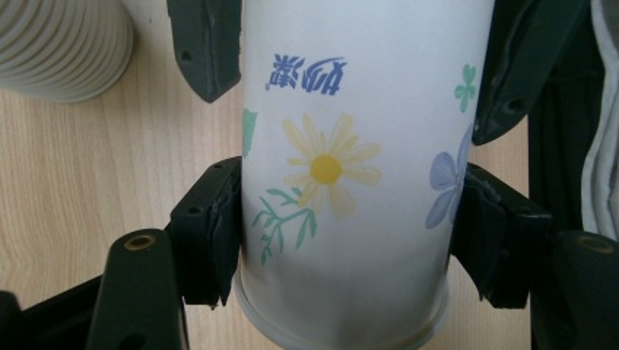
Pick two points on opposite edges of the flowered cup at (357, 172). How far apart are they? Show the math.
True size ≈ 4.5 cm
Opposite edges: (243, 169), (462, 176)
Apparent size = √((462 − 243)² + (176 − 169)²) = 219 px
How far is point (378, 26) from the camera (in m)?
0.049
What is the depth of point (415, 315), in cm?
7.1
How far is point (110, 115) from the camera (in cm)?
17.6
